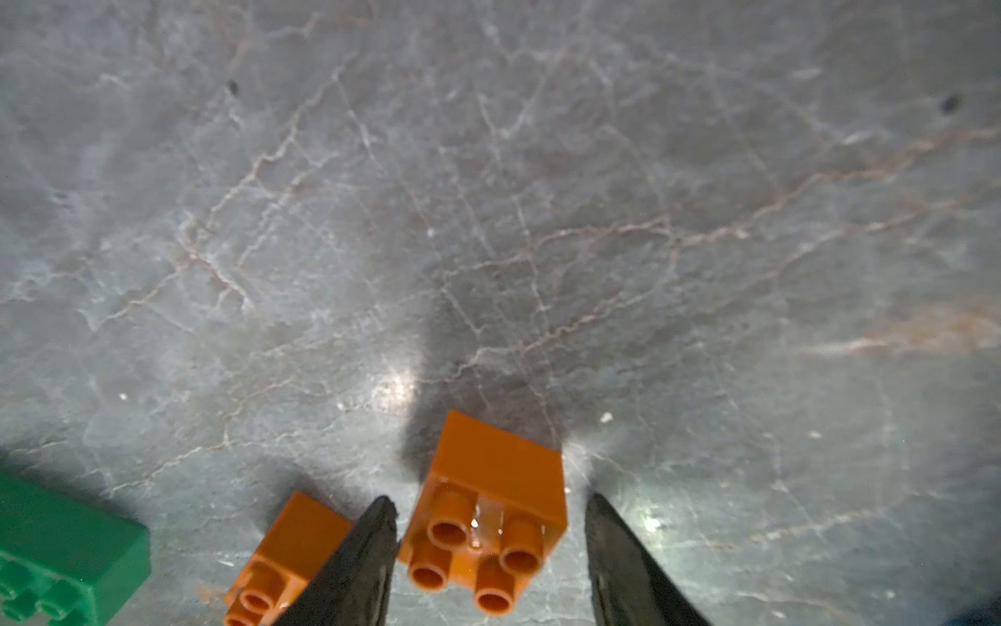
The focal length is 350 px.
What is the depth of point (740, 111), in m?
0.06
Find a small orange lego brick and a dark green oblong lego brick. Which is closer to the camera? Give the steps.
Small orange lego brick: at (488, 522), depth ≈ 7.7 cm
Dark green oblong lego brick: at (74, 553), depth ≈ 11.7 cm
Comparison: 7.7 < 11.7
Closer to the camera: small orange lego brick
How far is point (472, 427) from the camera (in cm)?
8.7
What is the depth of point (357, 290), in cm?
8.0
